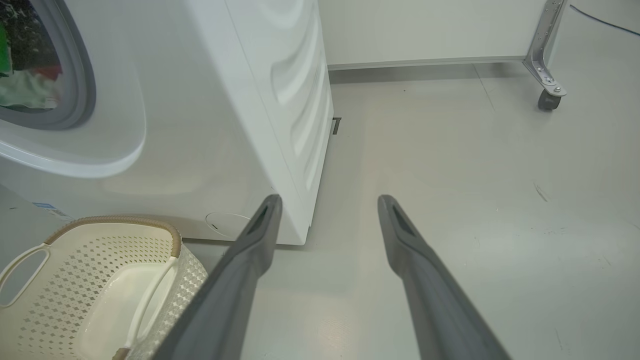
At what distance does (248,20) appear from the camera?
0.246 meters

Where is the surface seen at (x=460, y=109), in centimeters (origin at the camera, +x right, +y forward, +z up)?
(40.6, 67.6, 25.1)

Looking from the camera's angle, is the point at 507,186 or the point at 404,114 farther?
the point at 404,114

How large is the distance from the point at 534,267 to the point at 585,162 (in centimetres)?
30.9

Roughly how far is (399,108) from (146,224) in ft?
2.284

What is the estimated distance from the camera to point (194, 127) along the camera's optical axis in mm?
258

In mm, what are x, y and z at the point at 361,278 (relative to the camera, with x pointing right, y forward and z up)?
(79, 427, -140)

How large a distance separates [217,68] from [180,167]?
0.156m

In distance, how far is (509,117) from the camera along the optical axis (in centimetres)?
61.8

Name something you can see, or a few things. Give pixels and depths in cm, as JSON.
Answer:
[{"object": "washing machine", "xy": [240, 125], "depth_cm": 24.6}, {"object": "small blue label", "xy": [44, 205], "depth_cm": 49.6}]

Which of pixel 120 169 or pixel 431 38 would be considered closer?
pixel 120 169

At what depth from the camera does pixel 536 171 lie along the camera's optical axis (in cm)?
50.3

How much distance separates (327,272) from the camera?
1.459 feet

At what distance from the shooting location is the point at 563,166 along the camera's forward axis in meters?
0.497

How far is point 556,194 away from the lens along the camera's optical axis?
0.459m

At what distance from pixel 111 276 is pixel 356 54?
862 mm

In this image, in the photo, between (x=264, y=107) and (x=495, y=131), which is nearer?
(x=264, y=107)

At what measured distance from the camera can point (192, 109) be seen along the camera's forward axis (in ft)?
0.783
